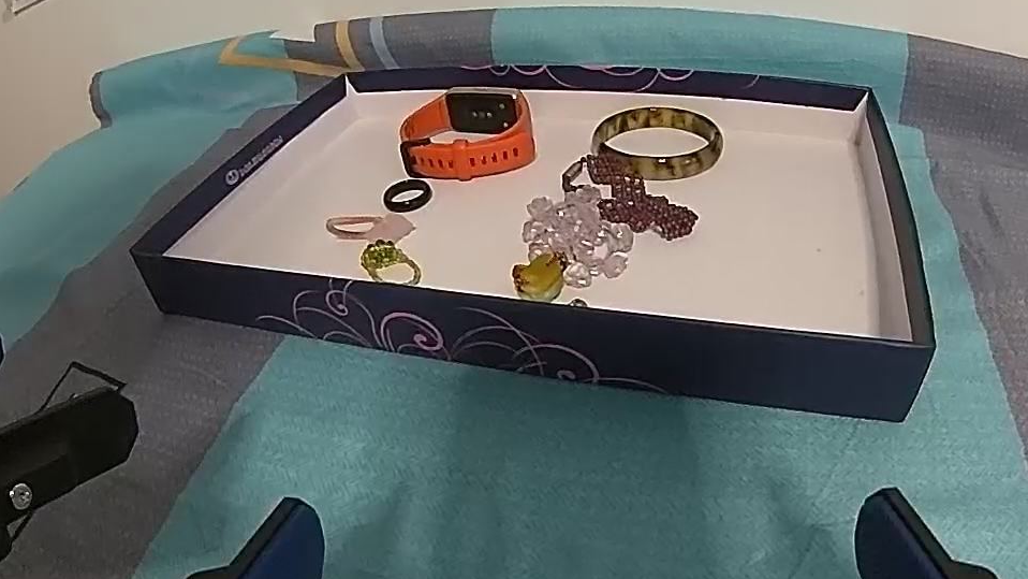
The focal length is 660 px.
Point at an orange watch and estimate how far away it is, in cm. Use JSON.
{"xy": [488, 112], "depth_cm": 32.6}
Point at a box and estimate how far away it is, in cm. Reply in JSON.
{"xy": [793, 297], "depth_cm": 22.3}
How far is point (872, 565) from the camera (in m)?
0.10
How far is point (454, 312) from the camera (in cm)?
19.4
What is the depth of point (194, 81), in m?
0.45
